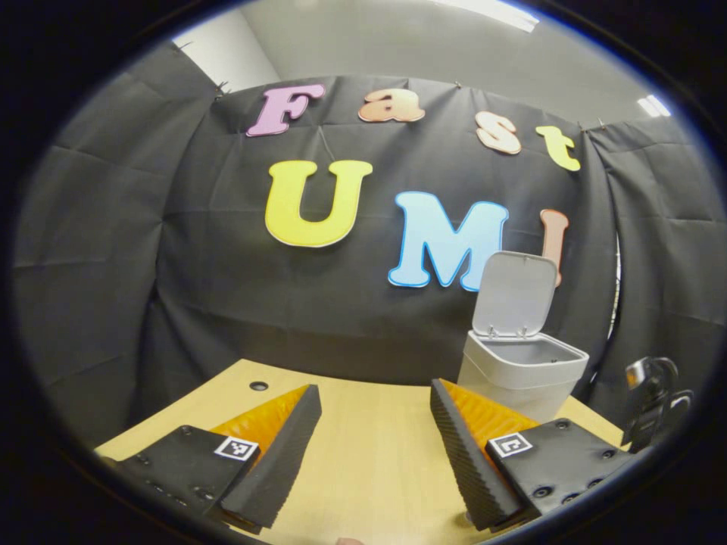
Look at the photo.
Input: Estimate how far point 532,406 lies from point 190,153 in the physical scene. Roughly is fine. Use a full sentence.
Output: From point 190,153 to point 532,406 it is 51 inches.
Input: is point 176,278 closer than 20 inches to the camera
Output: no
Input: Quick one: depth of point 532,406? Roughly is fine. Use a full sentence.
Output: Looking through the camera, point 532,406 is about 11 inches away.
Input: depth from camera for point 190,153
Roughly is fine. Use a full sentence.
Output: As far as I can tell, point 190,153 is 26 inches from the camera.
Input: Need depth of point 248,138 from the camera. Roughly is fine. Use a full sentence.
Output: The range from the camera to point 248,138 is 26 inches.
Input: How far does the camera sit from point 294,285? Roughly is fine. Use a full sentence.
Output: The camera is separated from point 294,285 by 27 inches.
Input: Work out how far point 490,216 is from the camera's viewpoint. Roughly is fine. Use a full sentence.
Output: Point 490,216 appears at a camera distance of 25 inches.
Input: Please tell me the depth of point 442,362 as seen from the camera. Roughly is fine. Use a full sentence.
Output: Point 442,362 has a depth from the camera of 28 inches.
